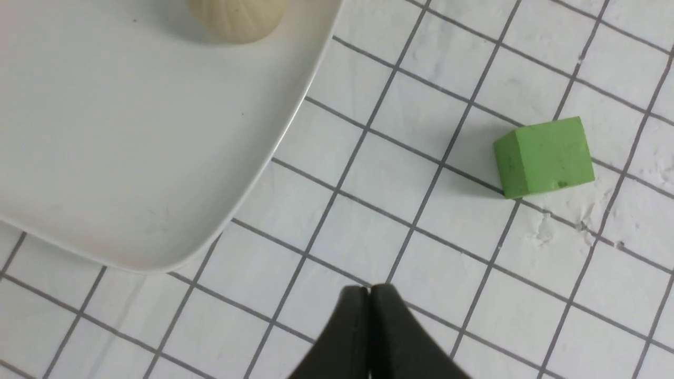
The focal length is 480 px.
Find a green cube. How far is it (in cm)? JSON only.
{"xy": [545, 156], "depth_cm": 24.1}
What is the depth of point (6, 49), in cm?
28.2
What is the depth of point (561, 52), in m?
0.28
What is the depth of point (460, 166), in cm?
27.6
